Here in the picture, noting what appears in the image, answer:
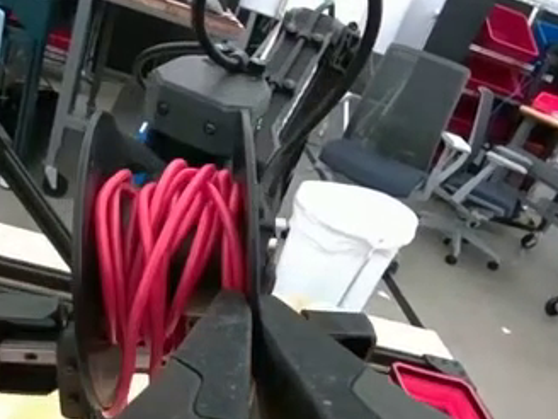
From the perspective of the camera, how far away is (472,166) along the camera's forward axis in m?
3.697

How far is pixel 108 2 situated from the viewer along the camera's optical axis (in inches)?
99.38

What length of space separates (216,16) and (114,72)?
4.260 feet

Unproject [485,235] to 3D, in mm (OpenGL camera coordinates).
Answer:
(1512, -200, -4339)

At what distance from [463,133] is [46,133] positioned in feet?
8.362

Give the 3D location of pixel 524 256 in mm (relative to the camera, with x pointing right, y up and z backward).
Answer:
(1742, -340, -4228)

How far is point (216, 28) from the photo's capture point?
219.8cm

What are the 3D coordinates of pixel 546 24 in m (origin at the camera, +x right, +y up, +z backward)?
(2.215, 1.546, -4.988)

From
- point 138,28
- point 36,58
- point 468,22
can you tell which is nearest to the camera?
point 36,58

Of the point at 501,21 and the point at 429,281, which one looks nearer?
the point at 429,281

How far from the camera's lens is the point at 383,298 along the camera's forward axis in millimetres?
2855

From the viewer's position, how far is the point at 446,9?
15.409ft

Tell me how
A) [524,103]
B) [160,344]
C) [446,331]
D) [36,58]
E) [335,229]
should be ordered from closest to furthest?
[160,344]
[335,229]
[36,58]
[446,331]
[524,103]

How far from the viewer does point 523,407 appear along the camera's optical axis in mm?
2383

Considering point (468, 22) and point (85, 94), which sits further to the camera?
point (468, 22)

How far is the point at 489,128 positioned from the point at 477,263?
946 millimetres

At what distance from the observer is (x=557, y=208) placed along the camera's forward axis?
4.031m

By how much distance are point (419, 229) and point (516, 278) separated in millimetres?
669

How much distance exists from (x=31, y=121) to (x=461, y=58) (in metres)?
3.514

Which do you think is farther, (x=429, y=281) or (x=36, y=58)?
(x=429, y=281)

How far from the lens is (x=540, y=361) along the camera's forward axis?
9.251 ft

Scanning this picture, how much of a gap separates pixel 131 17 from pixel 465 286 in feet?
8.122

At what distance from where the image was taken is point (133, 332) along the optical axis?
0.390 ft
